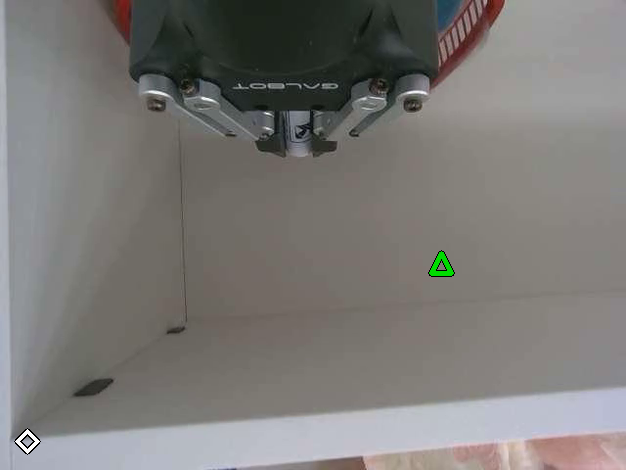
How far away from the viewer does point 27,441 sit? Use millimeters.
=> 137 mm
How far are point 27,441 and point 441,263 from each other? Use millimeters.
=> 339 mm
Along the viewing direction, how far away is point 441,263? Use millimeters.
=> 384 mm
